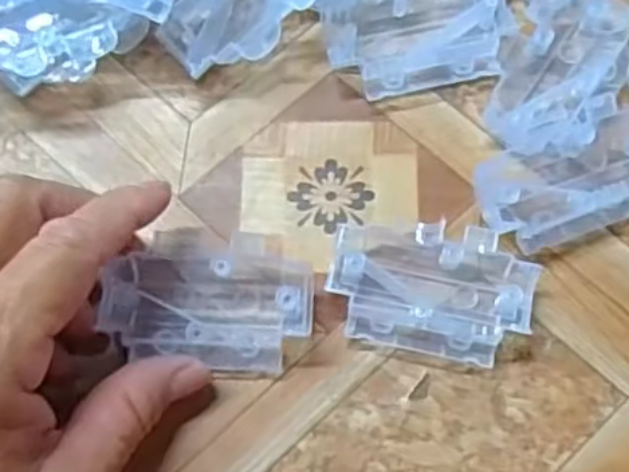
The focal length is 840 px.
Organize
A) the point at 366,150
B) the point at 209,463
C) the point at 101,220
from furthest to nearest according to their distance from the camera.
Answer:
1. the point at 366,150
2. the point at 209,463
3. the point at 101,220

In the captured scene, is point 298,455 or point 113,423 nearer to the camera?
point 113,423

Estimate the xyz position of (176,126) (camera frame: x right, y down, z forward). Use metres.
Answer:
(-0.050, -0.040, 0.308)

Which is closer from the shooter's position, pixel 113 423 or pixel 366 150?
pixel 113 423

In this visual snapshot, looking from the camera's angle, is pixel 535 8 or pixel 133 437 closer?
pixel 133 437

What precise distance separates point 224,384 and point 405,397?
0.061 metres

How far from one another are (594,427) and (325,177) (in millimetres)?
126

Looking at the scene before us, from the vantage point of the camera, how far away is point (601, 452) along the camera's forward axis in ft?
0.893

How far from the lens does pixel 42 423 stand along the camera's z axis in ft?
0.770

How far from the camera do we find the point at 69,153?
30.5cm

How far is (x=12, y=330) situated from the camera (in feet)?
0.721

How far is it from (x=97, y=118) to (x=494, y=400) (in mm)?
173

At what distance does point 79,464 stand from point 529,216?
16.6 centimetres

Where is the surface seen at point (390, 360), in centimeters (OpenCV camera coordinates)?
(2.6, 4.2, 28.3)

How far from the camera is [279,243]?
295mm

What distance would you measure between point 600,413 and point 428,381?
58 mm

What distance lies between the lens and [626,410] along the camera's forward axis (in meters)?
0.275

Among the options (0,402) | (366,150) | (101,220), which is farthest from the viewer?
(366,150)

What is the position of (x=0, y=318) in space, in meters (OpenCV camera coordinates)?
(-0.081, 0.021, 0.221)

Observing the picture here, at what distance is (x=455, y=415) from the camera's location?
27.7 centimetres

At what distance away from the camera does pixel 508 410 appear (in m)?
0.277

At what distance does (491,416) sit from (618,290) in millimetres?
64

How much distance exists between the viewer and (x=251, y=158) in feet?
0.997
